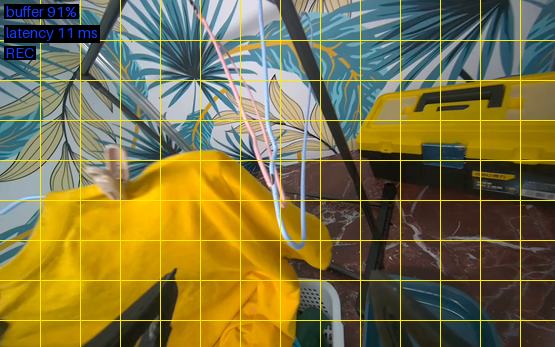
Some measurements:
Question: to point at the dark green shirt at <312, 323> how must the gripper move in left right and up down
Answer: Translate 78 mm right and 336 mm down.

